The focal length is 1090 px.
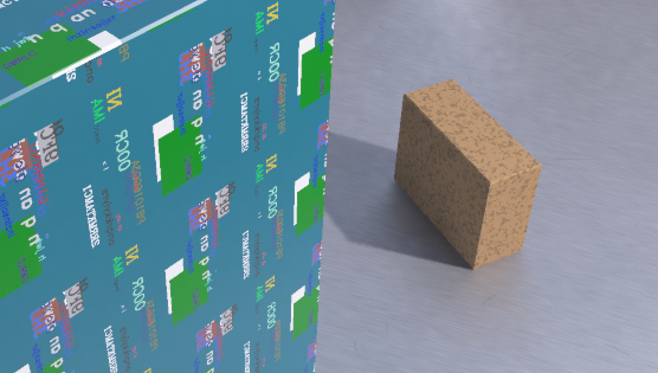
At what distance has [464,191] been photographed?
59.2cm

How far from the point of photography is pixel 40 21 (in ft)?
0.909

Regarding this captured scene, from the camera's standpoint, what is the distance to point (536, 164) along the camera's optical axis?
57.9 cm

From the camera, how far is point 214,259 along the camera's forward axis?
35.6 centimetres

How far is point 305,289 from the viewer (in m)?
0.415

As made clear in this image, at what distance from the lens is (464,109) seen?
611 mm

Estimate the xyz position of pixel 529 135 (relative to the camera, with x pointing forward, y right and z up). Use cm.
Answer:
(70.2, 13.0, 3.3)

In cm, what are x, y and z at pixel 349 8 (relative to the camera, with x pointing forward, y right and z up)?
(80.1, 1.5, 13.1)

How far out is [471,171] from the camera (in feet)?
1.900

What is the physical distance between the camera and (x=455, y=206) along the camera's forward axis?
0.607 m

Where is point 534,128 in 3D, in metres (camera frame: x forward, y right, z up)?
(0.707, 0.134, 0.038)

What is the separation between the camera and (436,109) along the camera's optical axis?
2.002 feet
